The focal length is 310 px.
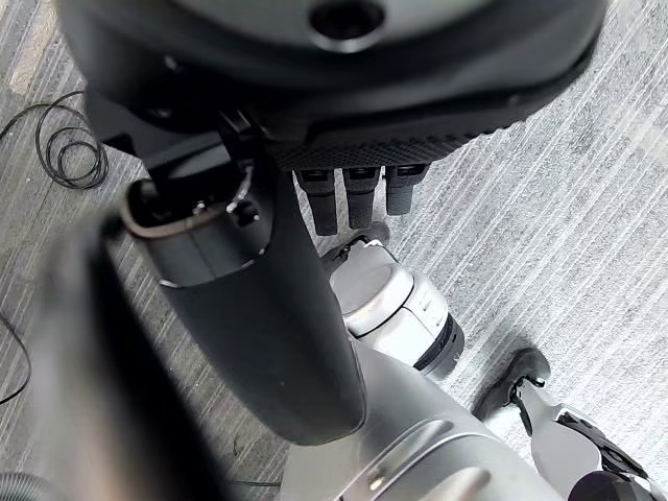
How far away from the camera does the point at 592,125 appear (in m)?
0.502

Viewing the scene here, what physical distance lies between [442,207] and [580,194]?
0.734 feet

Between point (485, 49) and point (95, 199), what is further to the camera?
point (95, 199)

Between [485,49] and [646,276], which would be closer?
[485,49]

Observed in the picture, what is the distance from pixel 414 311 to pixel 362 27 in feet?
0.729

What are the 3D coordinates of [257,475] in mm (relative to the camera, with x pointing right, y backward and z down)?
(-149, -627, 426)

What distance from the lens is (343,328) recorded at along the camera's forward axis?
0.098m

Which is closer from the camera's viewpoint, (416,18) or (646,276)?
(416,18)

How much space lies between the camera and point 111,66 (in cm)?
4.5

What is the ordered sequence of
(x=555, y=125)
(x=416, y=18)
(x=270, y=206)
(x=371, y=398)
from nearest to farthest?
(x=416, y=18), (x=270, y=206), (x=371, y=398), (x=555, y=125)

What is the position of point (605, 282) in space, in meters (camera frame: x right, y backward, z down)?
(0.469, -0.539, 0.037)

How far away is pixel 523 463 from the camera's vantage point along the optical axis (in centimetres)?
12.3

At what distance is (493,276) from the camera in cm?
55.1

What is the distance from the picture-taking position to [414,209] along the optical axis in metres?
0.544

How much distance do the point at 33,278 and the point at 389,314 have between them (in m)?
0.746

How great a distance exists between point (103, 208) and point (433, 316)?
627mm

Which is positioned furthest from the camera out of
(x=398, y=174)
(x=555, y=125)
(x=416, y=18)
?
(x=555, y=125)

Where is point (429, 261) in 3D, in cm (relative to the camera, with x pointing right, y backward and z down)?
(17.1, -55.6, 0.1)

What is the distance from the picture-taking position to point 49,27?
0.564m

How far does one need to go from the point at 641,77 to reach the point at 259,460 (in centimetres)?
94.0

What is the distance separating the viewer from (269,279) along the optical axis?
6.9 centimetres

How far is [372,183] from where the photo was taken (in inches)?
5.52

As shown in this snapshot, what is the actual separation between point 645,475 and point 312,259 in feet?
1.525
